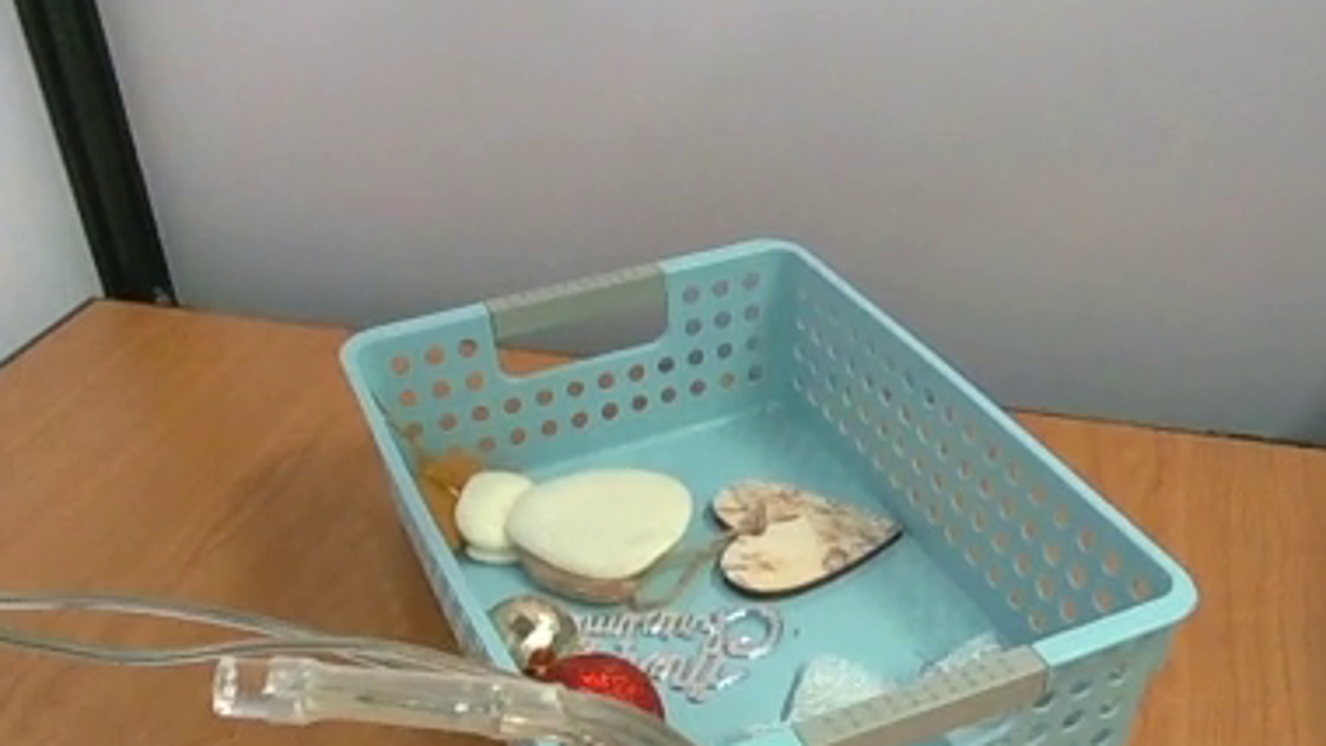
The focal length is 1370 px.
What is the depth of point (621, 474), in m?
0.596
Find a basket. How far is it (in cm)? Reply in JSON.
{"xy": [778, 376], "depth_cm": 65.0}
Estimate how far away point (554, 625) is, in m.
0.499
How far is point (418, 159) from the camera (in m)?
0.755
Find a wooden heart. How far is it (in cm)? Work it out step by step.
Pixel: (792, 541)
Edges: (729, 539), (893, 539)
Apparent size = 893 - 729 = 164 px
Physical size: about 6.9 cm
Distance = focal length * physical size / apparent size = 1370 * 6.9 / 164 = 57.6 cm
